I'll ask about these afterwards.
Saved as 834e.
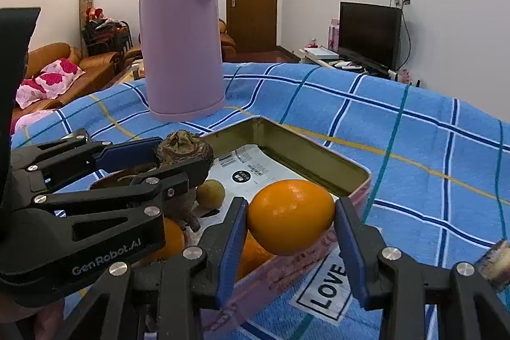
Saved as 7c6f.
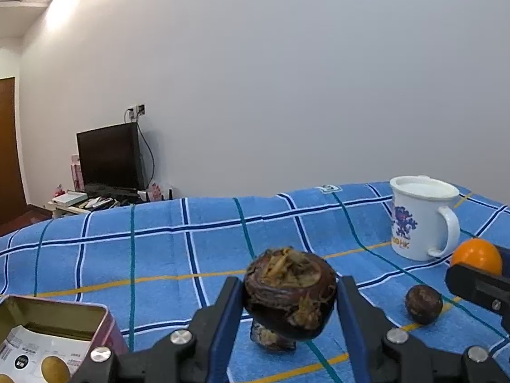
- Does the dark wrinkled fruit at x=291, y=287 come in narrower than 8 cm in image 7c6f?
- yes
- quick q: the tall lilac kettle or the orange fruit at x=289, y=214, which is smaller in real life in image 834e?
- the orange fruit
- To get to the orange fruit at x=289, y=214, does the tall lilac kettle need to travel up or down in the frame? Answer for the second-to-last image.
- down
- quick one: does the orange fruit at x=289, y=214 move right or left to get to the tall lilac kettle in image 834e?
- left
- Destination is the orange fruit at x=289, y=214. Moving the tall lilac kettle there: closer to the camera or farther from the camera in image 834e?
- closer
